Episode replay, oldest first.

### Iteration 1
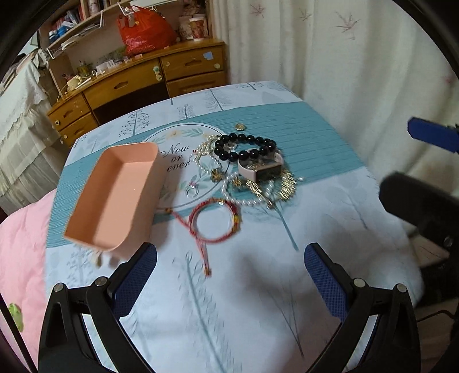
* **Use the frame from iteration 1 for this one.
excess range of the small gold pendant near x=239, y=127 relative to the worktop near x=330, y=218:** 10 centimeters
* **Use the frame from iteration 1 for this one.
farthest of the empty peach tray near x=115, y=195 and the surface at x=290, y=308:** the empty peach tray near x=115, y=195

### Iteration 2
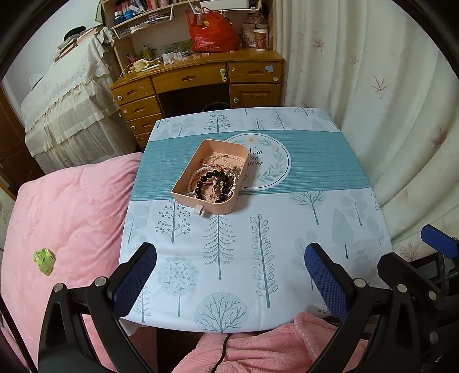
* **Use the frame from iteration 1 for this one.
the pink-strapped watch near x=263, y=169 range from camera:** 23 centimeters
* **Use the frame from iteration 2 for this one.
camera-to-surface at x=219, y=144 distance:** 44 centimeters
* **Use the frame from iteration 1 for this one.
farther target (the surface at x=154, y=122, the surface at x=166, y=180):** the surface at x=154, y=122
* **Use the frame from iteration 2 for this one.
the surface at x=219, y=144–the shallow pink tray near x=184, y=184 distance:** 14 centimeters
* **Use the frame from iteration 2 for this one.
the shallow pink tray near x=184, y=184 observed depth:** 40 centimeters
